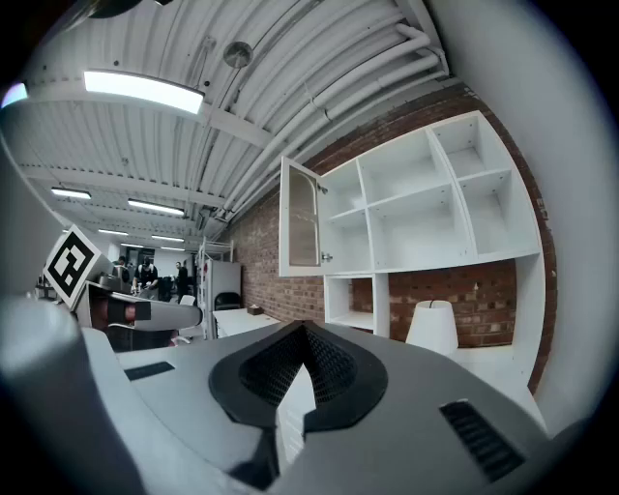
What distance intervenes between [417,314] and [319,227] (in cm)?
64.3

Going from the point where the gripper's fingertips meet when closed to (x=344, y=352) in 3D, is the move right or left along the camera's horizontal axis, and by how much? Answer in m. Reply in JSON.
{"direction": "right", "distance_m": 0.025}

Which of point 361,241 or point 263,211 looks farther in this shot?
point 263,211

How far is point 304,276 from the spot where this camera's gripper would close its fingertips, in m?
0.602

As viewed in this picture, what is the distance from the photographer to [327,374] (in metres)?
0.068

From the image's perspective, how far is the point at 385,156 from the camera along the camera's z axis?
2.252ft

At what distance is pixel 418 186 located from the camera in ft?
2.259

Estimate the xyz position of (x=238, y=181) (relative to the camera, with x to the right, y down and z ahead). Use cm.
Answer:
(-126.1, -118.8, 233.3)

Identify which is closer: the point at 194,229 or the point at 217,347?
the point at 217,347

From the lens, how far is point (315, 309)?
1.222 metres

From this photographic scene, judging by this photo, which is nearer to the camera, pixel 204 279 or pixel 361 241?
pixel 361 241

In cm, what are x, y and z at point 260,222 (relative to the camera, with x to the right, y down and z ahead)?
(-74.5, -38.2, 217.3)

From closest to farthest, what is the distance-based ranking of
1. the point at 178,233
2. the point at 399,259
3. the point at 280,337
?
1. the point at 280,337
2. the point at 399,259
3. the point at 178,233

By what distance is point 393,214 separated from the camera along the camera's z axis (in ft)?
2.417

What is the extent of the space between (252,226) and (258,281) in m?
0.954

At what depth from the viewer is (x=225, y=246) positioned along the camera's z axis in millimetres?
2881

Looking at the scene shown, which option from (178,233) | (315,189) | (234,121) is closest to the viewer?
(315,189)

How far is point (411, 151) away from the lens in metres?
0.618

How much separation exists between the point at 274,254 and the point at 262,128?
5.089ft

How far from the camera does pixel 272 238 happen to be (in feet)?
6.141

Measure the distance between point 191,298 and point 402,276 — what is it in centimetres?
308.6

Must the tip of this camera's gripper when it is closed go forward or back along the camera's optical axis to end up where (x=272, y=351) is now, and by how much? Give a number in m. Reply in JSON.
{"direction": "back", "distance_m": 0.038}

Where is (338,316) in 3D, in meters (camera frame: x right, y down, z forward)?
(0.178, 0.409, 0.807)

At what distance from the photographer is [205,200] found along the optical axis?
8.442ft

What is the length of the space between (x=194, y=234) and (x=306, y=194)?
201.17 inches

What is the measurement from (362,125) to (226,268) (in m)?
2.668

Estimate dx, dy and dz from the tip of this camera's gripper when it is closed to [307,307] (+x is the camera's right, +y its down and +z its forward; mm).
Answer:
(-10, 510, 1193)
